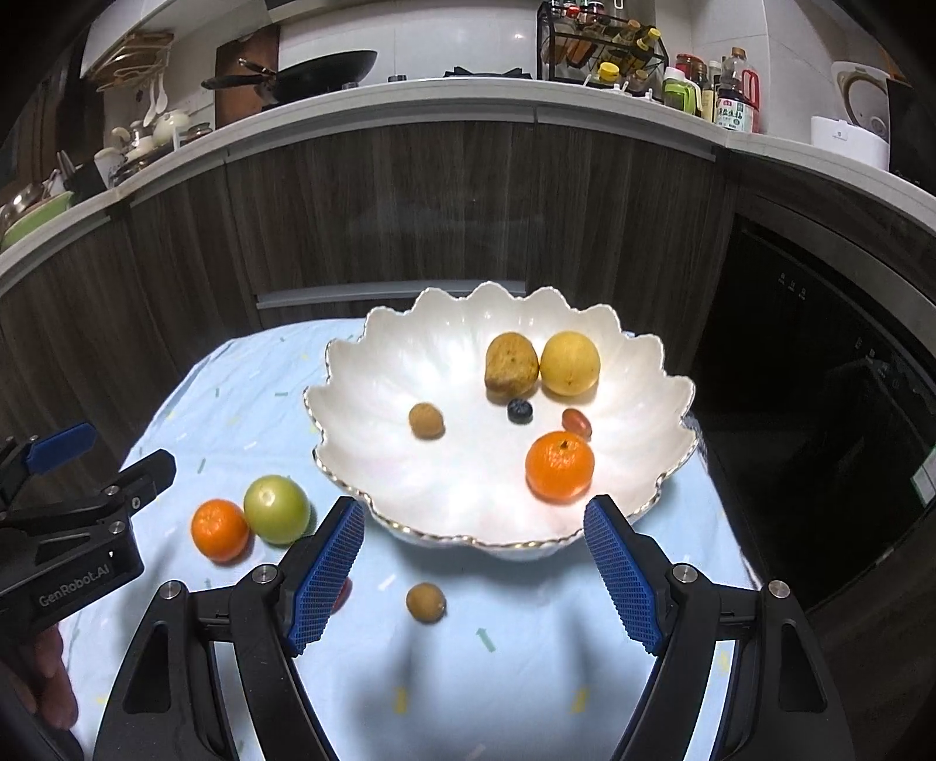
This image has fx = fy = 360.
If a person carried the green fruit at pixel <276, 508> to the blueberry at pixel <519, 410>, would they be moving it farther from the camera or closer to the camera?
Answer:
farther
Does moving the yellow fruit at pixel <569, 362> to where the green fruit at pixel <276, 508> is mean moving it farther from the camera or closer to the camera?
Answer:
closer
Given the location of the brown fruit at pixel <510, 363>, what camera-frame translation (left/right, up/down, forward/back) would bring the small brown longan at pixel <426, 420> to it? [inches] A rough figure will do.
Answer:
3 inches to the right, 2 inches up and 1 inch forward
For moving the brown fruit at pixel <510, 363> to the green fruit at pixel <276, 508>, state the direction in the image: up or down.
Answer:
down
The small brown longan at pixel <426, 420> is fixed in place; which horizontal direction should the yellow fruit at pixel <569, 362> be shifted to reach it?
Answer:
left
